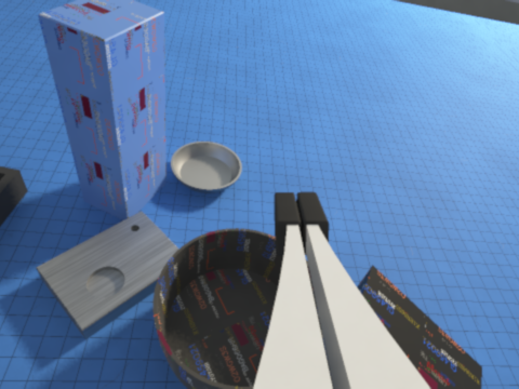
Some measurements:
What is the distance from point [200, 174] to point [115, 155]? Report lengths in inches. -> 4
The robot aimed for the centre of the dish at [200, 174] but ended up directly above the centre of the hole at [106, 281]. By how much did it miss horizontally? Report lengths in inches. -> 6
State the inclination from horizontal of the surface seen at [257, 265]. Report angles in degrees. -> 82
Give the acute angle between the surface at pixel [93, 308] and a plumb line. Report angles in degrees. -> 90
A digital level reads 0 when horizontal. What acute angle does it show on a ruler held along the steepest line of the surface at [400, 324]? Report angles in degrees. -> 24
